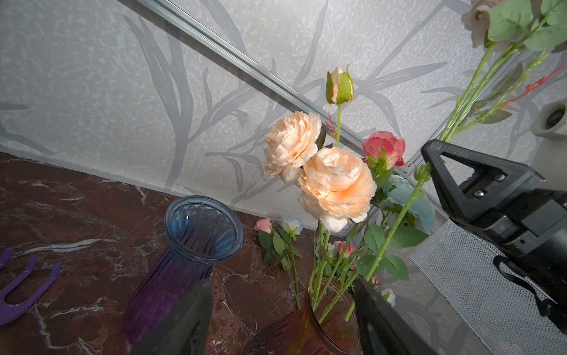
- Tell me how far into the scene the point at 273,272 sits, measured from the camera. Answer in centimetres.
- 55.7 cm.
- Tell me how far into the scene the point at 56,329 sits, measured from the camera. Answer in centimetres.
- 27.1 cm.
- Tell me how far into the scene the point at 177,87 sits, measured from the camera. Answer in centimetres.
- 46.6 cm.
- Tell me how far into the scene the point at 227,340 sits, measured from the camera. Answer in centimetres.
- 37.3 cm.
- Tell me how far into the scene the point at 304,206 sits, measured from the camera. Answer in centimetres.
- 20.0 cm.
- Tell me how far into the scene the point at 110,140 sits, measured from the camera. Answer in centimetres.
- 48.1 cm.
